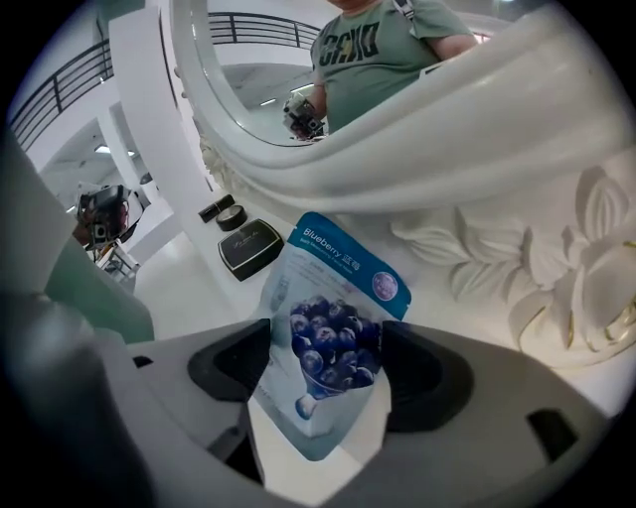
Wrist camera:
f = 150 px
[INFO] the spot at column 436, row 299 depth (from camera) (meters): 0.096
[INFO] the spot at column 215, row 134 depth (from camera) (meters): 0.153
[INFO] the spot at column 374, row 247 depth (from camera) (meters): 0.114
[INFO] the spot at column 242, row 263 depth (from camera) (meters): 0.143
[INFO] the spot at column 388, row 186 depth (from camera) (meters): 0.063
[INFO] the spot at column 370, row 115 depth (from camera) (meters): 0.049
